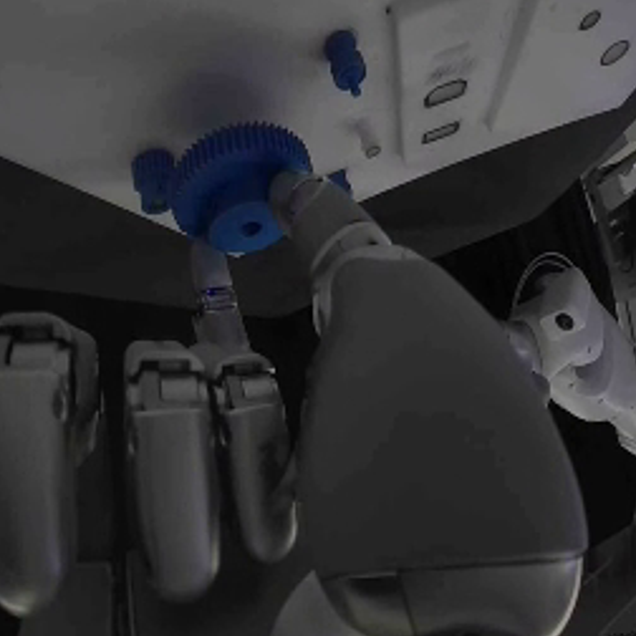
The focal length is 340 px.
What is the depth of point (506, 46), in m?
0.133
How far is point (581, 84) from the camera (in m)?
0.162
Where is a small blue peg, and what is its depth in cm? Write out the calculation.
Pixel: (347, 66)
Edge pixels: (336, 32), (356, 97)
Span in the image = sqrt((356 - 336)^2 + (97 - 32)^2) = 68 px
Actual span ≈ 2.3 cm
Depth = focal length * actual span / span in the image = 340 * 2.3 / 68 = 11.5 cm
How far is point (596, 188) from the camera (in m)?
1.040
